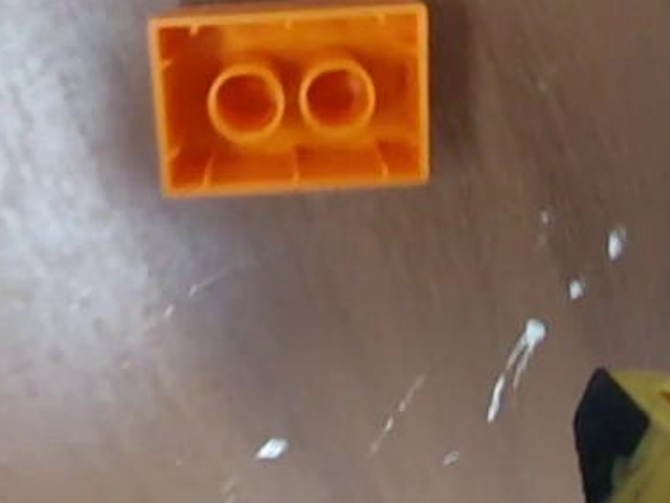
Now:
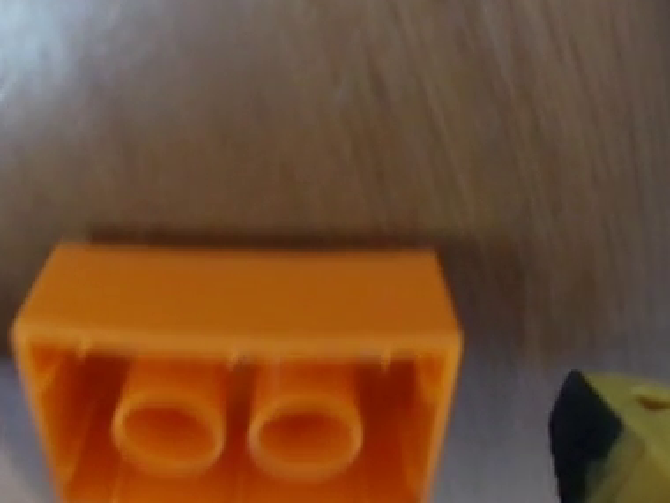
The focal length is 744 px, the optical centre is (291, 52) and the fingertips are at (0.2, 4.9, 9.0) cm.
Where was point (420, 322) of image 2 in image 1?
[399, 1]
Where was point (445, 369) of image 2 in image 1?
[418, 29]
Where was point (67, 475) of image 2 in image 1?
[174, 156]
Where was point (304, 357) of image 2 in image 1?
[331, 21]
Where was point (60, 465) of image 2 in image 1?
[169, 147]
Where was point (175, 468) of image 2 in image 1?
[250, 138]
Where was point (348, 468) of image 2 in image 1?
[366, 126]
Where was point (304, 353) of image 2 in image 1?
[331, 18]
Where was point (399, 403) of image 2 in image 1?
[396, 79]
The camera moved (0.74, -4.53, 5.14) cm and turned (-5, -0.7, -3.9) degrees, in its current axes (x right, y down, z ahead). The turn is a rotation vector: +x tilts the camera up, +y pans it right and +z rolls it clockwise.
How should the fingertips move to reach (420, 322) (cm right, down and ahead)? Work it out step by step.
Same point in image 1: (399, 1)
Lens distortion: small
Corrected for the turn = (399, 1) rotated by (5, 0.7, 3.9) degrees = (415, -57)
Parallax in y = -57 - 322 = -379 px
Pixels from centre = -57 - 52 = -109 px
Depth = (focal length * move down - pixels from centre * move ahead) / parallax = (744 * (-4.53) - (-109) * 5.14) / (-379) = (-3370.32 - (-560.26)) / (-379) = -2810.06 / (-379) = 7.4 cm
Right of the camera: about 1.4 cm
Down from the camera: about 2.9 cm
Offset = (right, down, depth) - fingertips = (1.4, 2.9, 7.4) - (0.2, 4.9, 9.0) = (1.2, -2.0, -1.6) cm
Between the fingers? no
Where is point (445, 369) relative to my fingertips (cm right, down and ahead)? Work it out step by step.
Same point in image 1: (418, 29)
Lens distortion: too large to triangulate
Depth: about 7.5 cm
Right of the camera: about 1.7 cm
Down from the camera: about 3.5 cm
Offset = (right, down, depth) - fingertips = (1.7, 3.5, 7.5) - (0.2, 4.9, 9.0) = (1.5, -1.4, -1.5) cm
Between the fingers? no
